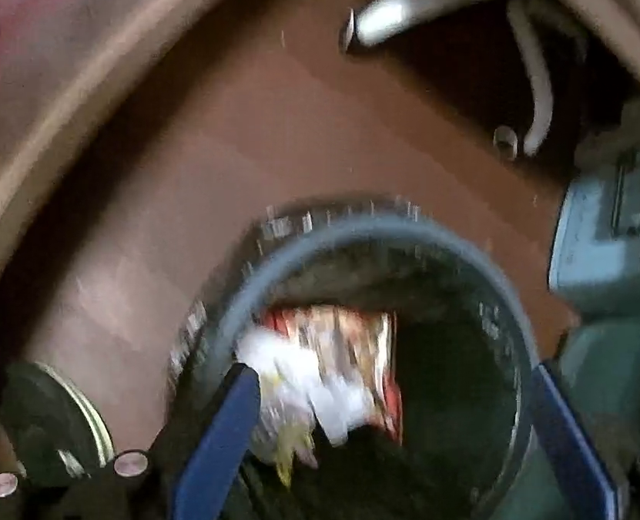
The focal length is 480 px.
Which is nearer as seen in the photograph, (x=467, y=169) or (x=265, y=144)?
(x=265, y=144)

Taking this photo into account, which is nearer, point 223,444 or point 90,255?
point 223,444

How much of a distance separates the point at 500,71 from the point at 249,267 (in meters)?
0.76

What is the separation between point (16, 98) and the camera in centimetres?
22.9

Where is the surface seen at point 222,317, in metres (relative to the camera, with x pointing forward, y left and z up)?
(0.277, 0.058, -0.034)

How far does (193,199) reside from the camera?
59.0 cm

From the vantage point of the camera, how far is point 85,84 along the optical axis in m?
0.31

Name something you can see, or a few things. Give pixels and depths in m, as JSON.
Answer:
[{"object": "red snack wrapper", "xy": [359, 348], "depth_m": 0.498}, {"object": "shoe", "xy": [51, 425], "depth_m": 0.426}, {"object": "round blue-rimmed bin", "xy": [497, 302], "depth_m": 0.363}]

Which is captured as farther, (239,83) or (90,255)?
(239,83)

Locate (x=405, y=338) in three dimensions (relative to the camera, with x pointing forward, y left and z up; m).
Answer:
(0.476, -0.086, -0.081)

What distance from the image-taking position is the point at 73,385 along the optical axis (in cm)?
48.7

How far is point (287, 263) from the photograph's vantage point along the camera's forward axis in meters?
0.29

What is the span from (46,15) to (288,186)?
0.45 m

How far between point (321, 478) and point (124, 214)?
0.38 metres

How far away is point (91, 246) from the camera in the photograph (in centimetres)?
53.3

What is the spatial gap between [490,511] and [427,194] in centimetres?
50.3

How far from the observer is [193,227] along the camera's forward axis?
1.919 feet

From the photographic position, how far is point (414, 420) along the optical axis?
1.523 ft
